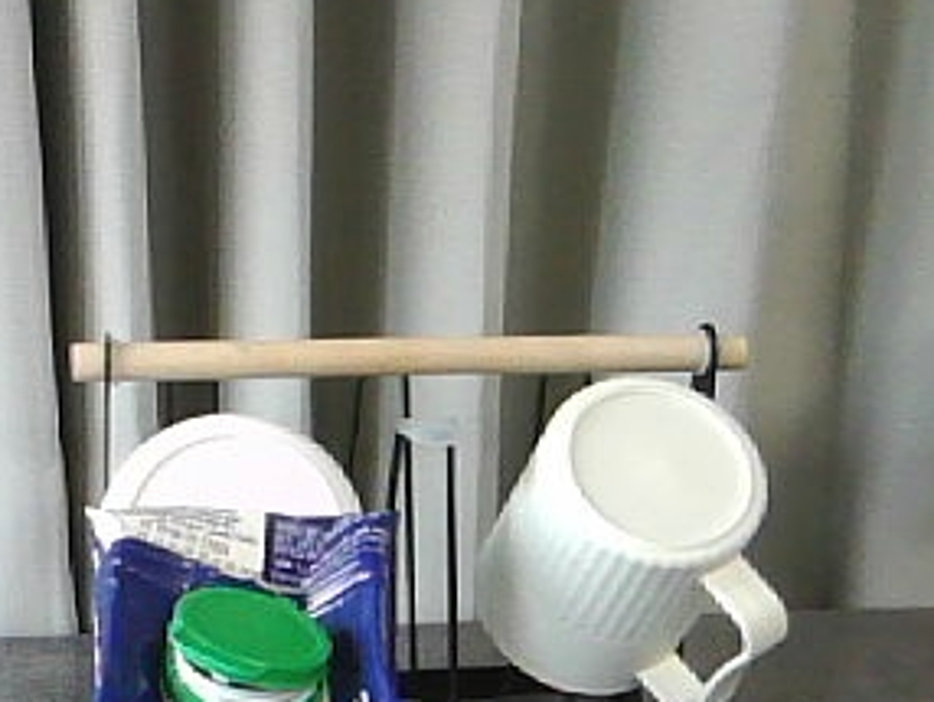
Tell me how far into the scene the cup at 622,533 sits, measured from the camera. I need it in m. About 0.518 metres.
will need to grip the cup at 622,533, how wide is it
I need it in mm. About 98 millimetres.
